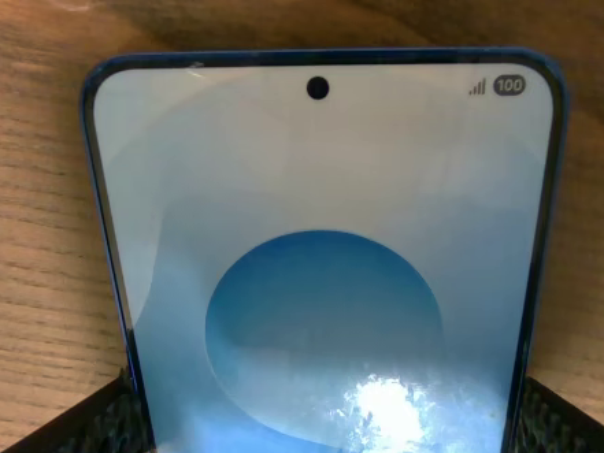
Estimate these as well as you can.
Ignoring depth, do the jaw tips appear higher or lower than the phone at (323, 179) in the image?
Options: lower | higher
lower
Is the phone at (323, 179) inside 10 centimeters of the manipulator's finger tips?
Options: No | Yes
Yes
